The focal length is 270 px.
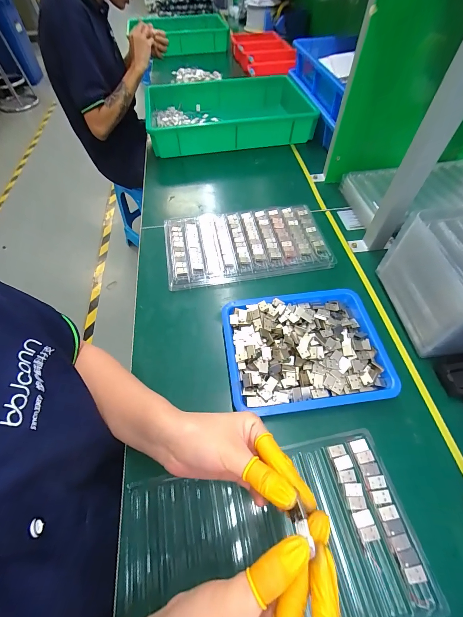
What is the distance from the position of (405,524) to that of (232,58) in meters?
1.643

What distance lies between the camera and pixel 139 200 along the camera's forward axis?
1.257 metres

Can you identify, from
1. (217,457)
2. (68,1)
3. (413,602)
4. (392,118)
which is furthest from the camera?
(68,1)

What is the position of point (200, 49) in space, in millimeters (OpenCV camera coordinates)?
(-139, -1173, 1239)

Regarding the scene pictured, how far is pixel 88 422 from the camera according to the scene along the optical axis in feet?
0.852

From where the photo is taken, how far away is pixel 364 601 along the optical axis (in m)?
0.258

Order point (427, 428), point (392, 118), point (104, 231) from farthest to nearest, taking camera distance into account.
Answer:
point (104, 231), point (392, 118), point (427, 428)

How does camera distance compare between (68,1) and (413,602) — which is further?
(68,1)

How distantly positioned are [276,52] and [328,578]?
135.0 centimetres

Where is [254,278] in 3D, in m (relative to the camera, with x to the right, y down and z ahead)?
(0.040, -0.052, 0.485)

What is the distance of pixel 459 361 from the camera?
0.384 meters

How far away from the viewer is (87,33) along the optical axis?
0.793 metres

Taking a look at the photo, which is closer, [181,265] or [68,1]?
[181,265]

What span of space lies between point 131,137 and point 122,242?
2.034 feet

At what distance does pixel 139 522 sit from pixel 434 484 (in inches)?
13.21

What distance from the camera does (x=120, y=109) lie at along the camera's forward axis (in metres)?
0.921

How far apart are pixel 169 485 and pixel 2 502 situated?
0.591 feet

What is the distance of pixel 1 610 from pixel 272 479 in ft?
0.573

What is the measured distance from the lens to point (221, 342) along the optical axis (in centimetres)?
42.3

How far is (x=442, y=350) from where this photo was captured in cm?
38.0

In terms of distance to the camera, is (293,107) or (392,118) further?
(293,107)

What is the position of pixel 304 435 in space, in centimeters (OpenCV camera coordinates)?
(9.2, 16.1, 34.5)

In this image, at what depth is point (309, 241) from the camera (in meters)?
0.513
